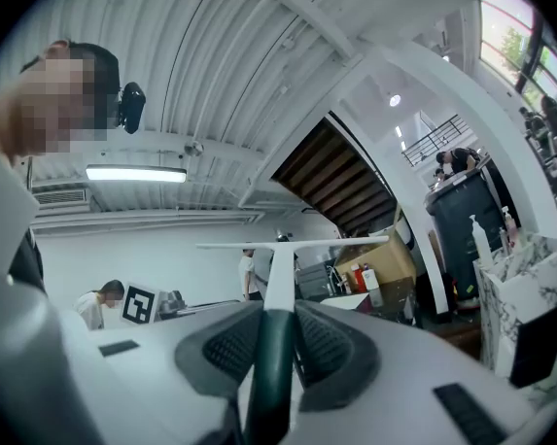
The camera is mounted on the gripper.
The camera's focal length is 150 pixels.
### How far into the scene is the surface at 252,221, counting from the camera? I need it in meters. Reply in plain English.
Along the camera's viewing axis, the surface at 252,221 is 3.40 m out.

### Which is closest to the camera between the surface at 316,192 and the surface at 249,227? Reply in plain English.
Of the surface at 316,192 and the surface at 249,227, the one in front from the camera's view is the surface at 316,192.

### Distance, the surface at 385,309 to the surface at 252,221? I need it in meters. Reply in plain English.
The estimated distance from the surface at 252,221 to the surface at 385,309 is 3.10 m.

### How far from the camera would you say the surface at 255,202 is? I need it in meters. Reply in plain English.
The distance between the lens and the surface at 255,202 is 2.88 m.

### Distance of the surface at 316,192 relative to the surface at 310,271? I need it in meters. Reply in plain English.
The surface at 310,271 and the surface at 316,192 sit about 1.54 m from each other.

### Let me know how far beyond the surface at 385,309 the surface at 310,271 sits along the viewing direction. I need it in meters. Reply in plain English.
The surface at 310,271 is farther from the camera than the surface at 385,309 by 1.19 m.

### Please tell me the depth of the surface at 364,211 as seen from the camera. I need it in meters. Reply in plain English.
The range from the camera to the surface at 364,211 is 2.63 m.

